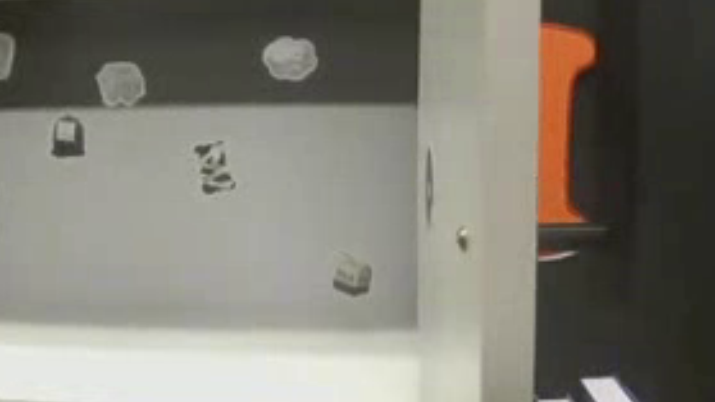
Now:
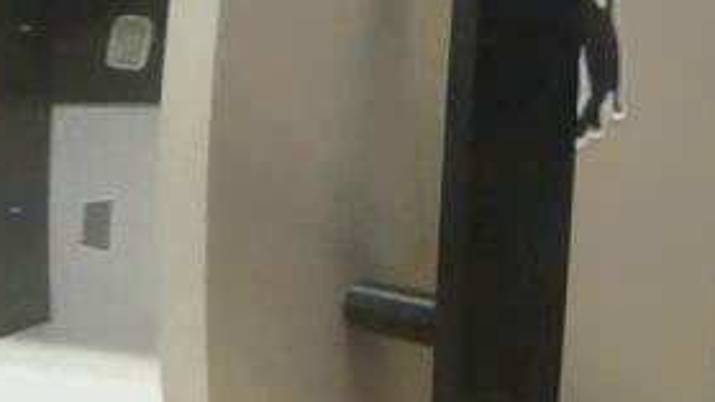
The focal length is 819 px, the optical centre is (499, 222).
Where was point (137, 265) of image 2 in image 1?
[9, 246]
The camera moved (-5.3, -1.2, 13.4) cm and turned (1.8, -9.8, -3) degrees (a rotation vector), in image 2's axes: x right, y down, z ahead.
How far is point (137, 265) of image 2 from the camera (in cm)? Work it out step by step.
In image 1: (9, 246)
Lens distortion: too large to triangulate
Estimated depth ≈ 63.9 cm
